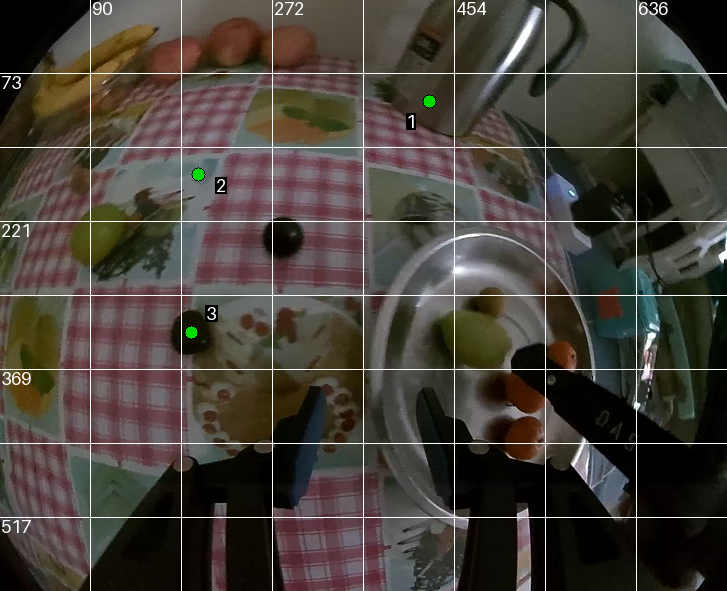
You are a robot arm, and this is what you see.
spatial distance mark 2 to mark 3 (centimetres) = 13.9
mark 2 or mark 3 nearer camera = mark 3
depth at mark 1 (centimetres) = 23.4
